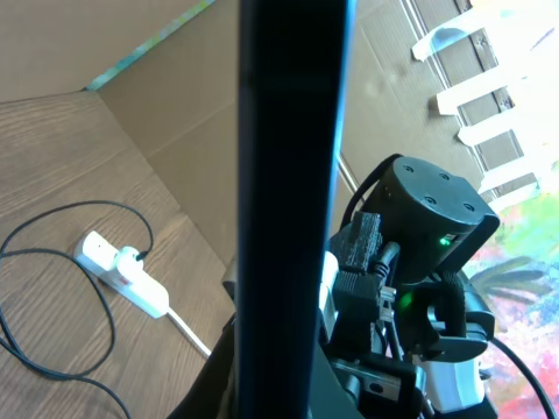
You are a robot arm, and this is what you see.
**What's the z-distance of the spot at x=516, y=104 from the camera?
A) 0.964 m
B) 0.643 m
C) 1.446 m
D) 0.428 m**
A)

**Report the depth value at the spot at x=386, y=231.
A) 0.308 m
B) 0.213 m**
B)

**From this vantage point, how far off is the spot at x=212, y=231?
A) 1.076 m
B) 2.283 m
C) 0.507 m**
A)

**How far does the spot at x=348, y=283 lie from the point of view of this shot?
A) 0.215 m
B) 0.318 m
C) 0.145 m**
C)

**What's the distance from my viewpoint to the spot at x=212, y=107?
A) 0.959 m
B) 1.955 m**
A)

